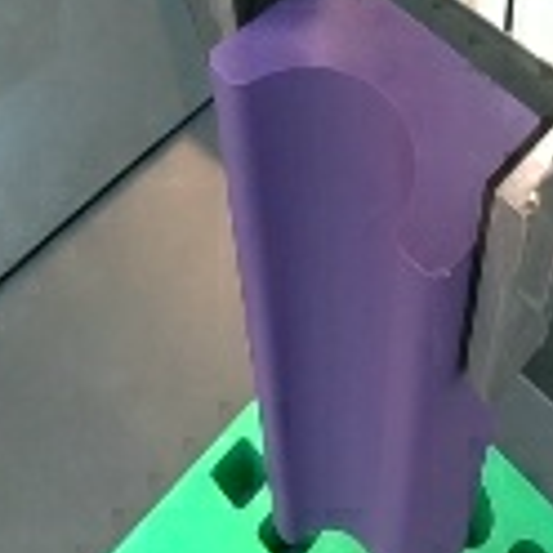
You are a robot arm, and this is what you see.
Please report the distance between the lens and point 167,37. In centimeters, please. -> 59.8 centimeters
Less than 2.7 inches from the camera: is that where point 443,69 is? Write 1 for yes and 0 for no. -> 0
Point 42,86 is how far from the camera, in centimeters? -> 55.4 centimeters
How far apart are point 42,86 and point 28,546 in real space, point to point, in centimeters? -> 26.1 centimeters
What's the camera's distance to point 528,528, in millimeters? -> 363 millimeters
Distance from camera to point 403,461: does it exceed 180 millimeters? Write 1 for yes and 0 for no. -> 0
